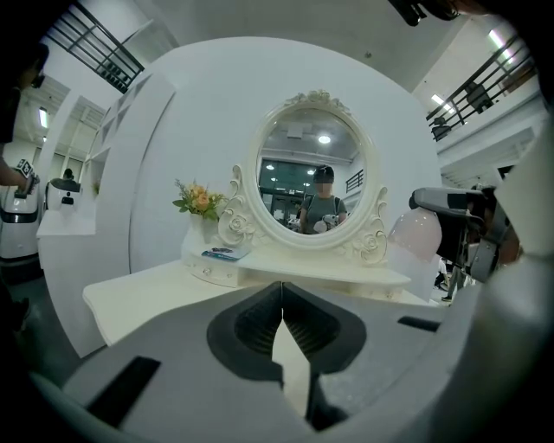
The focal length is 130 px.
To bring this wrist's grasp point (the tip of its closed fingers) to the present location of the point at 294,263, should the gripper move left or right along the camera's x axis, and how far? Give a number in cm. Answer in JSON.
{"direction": "right", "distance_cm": 4.8}

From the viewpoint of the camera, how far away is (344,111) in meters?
0.433

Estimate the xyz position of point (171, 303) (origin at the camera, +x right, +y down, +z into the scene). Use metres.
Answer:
(-0.238, 0.187, 0.215)

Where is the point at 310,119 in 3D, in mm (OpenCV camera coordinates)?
(143, -448, 489)

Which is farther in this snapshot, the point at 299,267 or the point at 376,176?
the point at 376,176

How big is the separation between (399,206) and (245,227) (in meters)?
0.642

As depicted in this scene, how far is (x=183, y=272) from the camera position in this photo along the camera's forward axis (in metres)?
0.362

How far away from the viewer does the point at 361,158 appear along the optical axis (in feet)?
1.510

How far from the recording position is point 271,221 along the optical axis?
0.450m

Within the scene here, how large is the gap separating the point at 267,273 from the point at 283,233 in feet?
0.506

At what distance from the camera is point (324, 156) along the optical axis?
0.488m

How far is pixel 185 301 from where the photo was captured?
0.782 ft

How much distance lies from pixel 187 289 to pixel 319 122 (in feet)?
2.562

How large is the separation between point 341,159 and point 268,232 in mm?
414

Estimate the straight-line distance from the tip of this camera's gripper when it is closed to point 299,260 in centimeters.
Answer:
35.4

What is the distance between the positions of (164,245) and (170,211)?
0.589ft

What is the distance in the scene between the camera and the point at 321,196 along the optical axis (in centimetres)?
48.6

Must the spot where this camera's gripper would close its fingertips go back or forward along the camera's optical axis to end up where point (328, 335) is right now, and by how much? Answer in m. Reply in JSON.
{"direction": "back", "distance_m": 0.057}

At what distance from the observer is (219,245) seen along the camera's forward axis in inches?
18.19

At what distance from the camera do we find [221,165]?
513 millimetres

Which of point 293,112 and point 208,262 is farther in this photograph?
point 293,112

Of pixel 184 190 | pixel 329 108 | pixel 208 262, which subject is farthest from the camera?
pixel 329 108

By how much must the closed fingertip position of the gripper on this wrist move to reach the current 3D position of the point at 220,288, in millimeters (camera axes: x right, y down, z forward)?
(-175, 144, 224)

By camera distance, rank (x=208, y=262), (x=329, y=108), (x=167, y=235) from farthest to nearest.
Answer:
(x=167, y=235), (x=329, y=108), (x=208, y=262)

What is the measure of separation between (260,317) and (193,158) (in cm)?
70.9

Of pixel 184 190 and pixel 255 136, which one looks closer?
pixel 184 190

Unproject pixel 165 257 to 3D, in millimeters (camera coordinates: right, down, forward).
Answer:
(-580, 193, 539)
